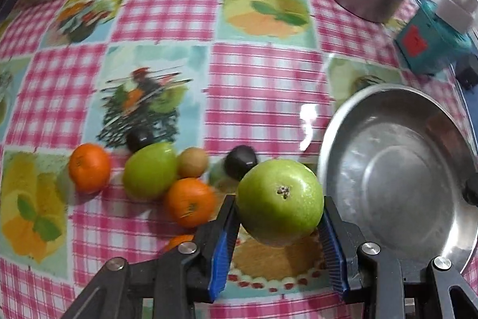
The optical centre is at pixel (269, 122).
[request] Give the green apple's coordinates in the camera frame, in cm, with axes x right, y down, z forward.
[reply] 0.2, 2.5, 9.1
